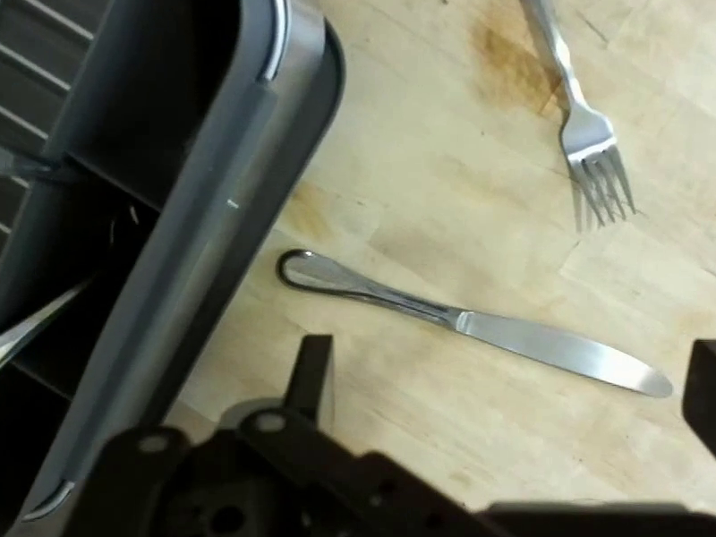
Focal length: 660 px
(1) Along the viewing direction, how far away is the spot at pixel (681, 383)?
(A) 18.1 centimetres
(B) 38.7 centimetres
Solution: (B)
(2) Along the viewing direction, how far away is the spot at pixel (240, 94)?
(A) 54.4 centimetres
(B) 25.9 centimetres
(C) 12.4 centimetres
(D) 113.9 centimetres
Solution: (B)
(3) Along the viewing direction, how far away is the spot at pixel (361, 17)?
(A) 59.8 centimetres
(B) 23.6 centimetres
(C) 37.5 centimetres
Solution: (C)
(4) Along the viewing direction, how far away is the spot at pixel (58, 464)?
(A) 29.1 centimetres
(B) 67.6 centimetres
(C) 44.3 centimetres
Solution: (A)
(5) Along the viewing direction, how far away is the spot at pixel (417, 467)?
(A) 43.6 centimetres
(B) 11.8 centimetres
(C) 22.7 centimetres
Solution: (A)
(6) Along the viewing direction, how far away is the spot at pixel (277, 263)?
(A) 23.7 centimetres
(B) 126.4 centimetres
(C) 72.4 centimetres
(D) 41.4 centimetres
Solution: (D)
